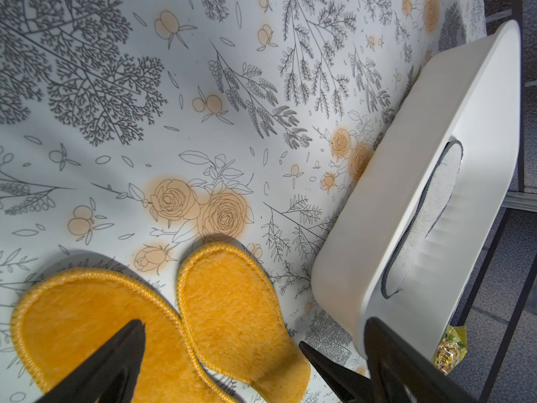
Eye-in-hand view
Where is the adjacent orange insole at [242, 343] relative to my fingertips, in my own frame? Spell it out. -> One centimetre left, eleven centimetres down, seven centimetres forward
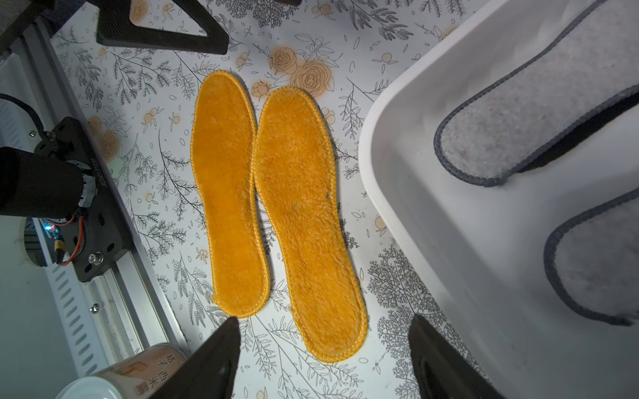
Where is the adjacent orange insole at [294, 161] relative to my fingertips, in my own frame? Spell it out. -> Three centimetres left, two centimetres up, fourteen centimetres forward
